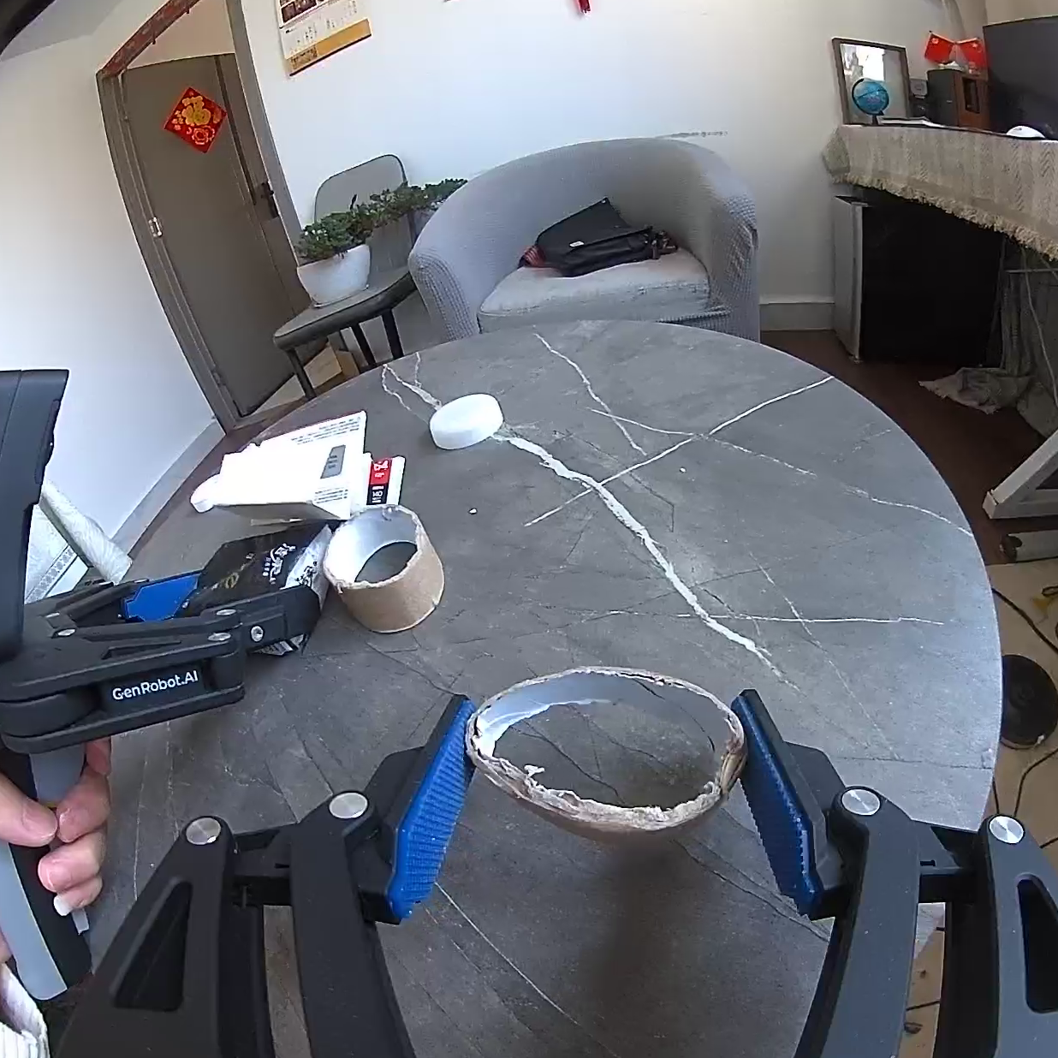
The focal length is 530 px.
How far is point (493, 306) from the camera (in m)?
0.980
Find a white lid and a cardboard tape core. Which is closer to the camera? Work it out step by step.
White lid: at (468, 420), depth ≈ 25.9 cm
Cardboard tape core: at (668, 698), depth ≈ 12.2 cm
Comparison: 12.2 < 25.9
Answer: cardboard tape core
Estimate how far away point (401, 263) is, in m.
1.305
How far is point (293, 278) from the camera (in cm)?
216.4
